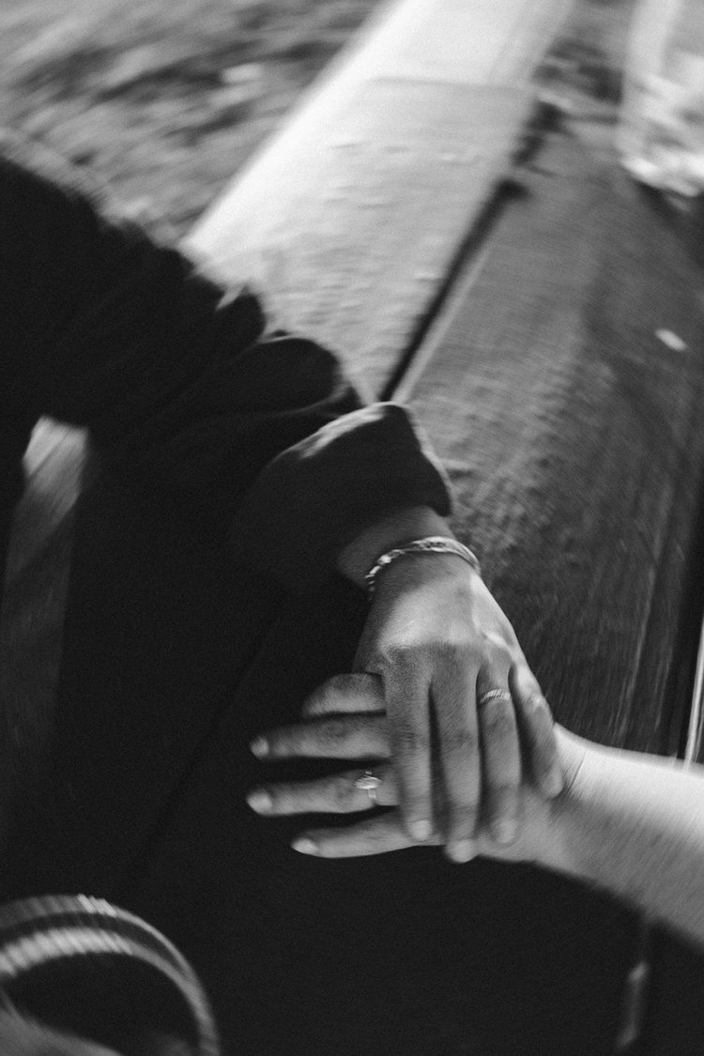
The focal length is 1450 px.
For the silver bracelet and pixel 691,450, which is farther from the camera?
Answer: Pixel 691,450.
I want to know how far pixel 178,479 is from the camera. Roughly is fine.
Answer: 80 centimetres.
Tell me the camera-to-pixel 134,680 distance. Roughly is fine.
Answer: 77 centimetres.
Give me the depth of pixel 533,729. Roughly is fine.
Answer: 74 centimetres.
